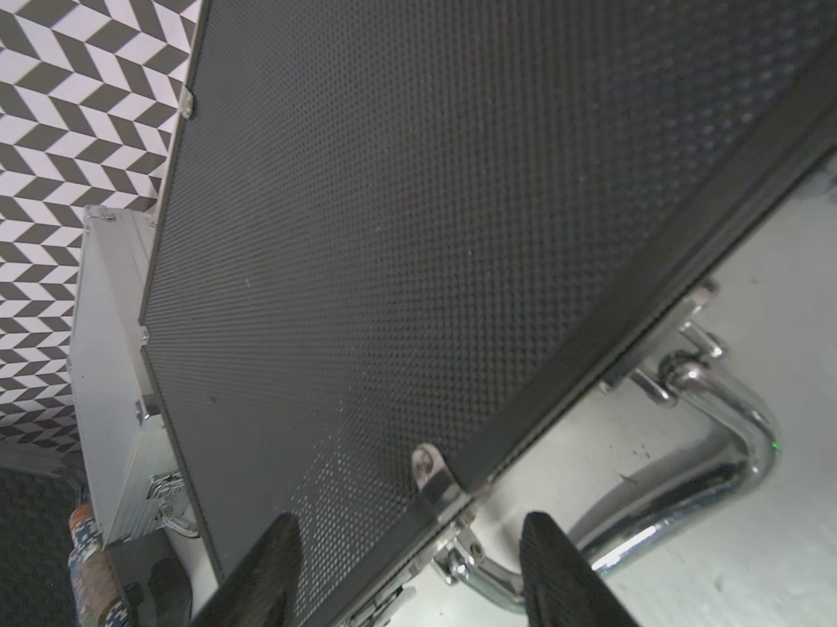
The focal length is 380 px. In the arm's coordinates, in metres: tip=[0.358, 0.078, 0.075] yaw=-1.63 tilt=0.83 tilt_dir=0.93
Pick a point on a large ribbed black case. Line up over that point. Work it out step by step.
Large ribbed black case: at (483, 148)
Where the gripper would land: (398, 506)
Gap right in the image ≈ 0.021 m
Gap up in the image ≈ 0.084 m
Image right, in the arm's axes = (cos(yaw), sin(yaw)) = (cos(-1.63), sin(-1.63)) = (-0.059, -0.998)
Image up, in the arm's axes = (-sin(yaw), cos(yaw)) = (0.998, -0.059)
Move = gap right * image right + gap up * image up = 0.021 * (-0.059, -0.998) + 0.084 * (0.998, -0.059) = (0.083, -0.026) m
Target = tip + move = (0.358, 0.078) + (0.083, -0.026) = (0.441, 0.052) m
Distance to move = sqrt(0.083^2 + (-0.026)^2) = 0.087 m
Already lined up (within 0.02 m)? 0.087 >= 0.02, so no
